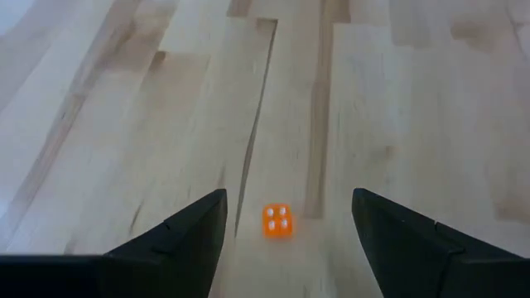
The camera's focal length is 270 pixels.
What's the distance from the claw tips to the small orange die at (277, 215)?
Distance is 3.0 centimetres.
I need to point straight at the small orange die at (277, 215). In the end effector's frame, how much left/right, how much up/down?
Move the gripper 0.5 centimetres to the left and 2.2 centimetres down.
